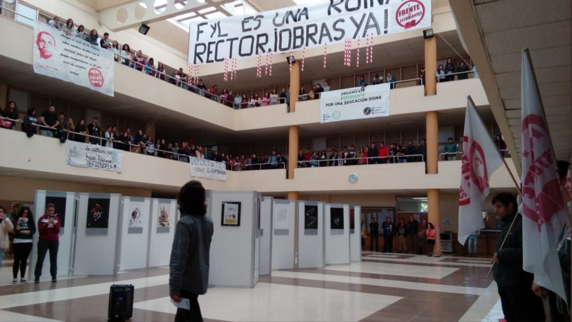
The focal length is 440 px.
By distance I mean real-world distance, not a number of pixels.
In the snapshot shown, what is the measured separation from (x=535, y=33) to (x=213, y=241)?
825 cm

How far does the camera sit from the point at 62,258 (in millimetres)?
11891

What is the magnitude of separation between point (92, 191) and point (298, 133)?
12393 mm

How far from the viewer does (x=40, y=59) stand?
55.3ft

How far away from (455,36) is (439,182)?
7944 millimetres

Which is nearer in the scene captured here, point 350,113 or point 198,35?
point 198,35

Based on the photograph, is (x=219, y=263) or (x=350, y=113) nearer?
(x=219, y=263)

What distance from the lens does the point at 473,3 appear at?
3625 mm

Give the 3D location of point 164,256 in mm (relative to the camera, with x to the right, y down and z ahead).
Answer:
(-4048, 3166, 14688)

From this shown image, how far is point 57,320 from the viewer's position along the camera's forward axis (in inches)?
268

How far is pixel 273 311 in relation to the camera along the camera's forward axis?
7785mm

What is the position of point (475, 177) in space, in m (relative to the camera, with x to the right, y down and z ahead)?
(2.40, 0.21, 5.59)

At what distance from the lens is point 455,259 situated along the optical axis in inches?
782

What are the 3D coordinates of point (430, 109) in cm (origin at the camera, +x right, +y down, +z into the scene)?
(744, -265, 2264)

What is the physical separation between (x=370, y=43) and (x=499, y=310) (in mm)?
15392

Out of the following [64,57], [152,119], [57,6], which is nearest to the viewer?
[64,57]

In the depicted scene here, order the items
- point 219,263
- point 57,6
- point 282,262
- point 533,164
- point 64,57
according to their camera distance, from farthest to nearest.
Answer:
point 57,6, point 64,57, point 282,262, point 219,263, point 533,164

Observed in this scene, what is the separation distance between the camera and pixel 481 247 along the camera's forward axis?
74.5ft

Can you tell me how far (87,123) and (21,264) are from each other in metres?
14.1

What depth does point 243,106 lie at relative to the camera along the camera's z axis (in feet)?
101

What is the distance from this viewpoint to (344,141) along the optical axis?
29844mm

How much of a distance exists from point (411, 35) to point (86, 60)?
52.5 ft

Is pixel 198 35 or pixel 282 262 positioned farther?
pixel 198 35
